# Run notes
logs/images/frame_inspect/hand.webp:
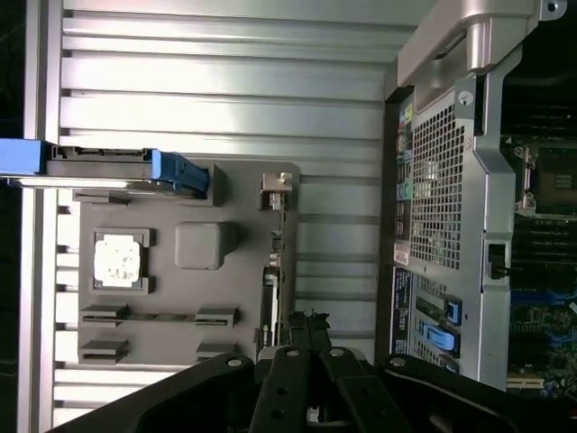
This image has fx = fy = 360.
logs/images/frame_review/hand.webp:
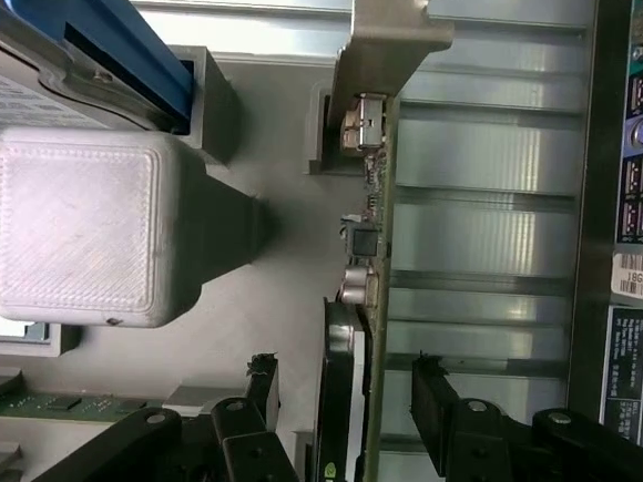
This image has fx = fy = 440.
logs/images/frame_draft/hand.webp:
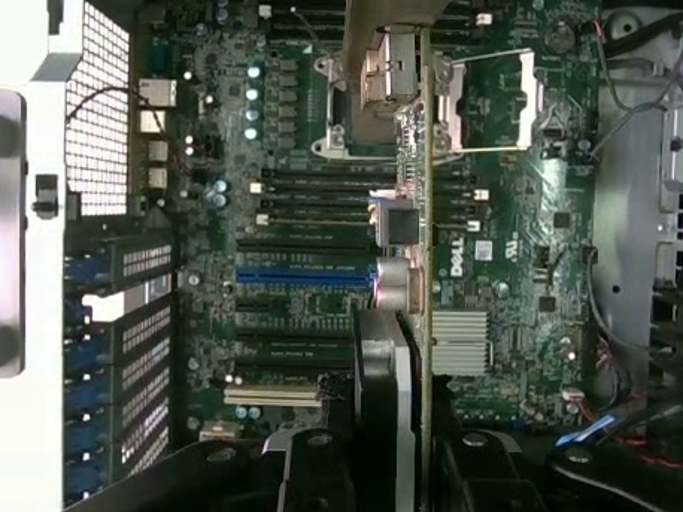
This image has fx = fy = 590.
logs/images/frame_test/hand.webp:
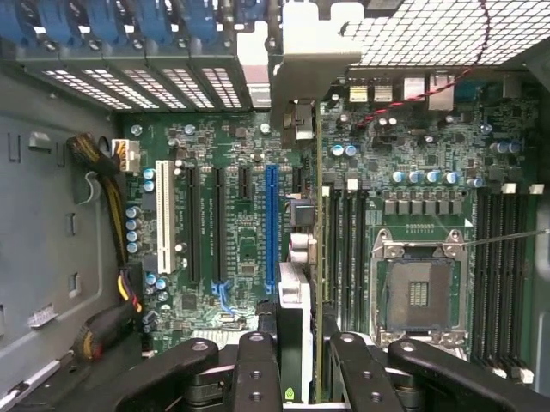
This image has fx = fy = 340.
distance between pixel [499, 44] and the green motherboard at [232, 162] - 18.5 centimetres
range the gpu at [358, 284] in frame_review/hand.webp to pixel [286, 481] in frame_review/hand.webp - 6.8 centimetres
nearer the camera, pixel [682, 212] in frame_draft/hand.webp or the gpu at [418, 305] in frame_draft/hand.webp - the gpu at [418, 305] in frame_draft/hand.webp
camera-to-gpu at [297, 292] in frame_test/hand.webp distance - 12.9 centimetres
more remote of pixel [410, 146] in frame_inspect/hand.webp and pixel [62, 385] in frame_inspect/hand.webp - pixel [62, 385] in frame_inspect/hand.webp
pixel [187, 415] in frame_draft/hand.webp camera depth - 41.8 centimetres
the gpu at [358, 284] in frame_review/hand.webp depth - 13.3 centimetres
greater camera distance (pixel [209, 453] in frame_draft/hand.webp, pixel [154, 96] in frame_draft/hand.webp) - pixel [154, 96] in frame_draft/hand.webp
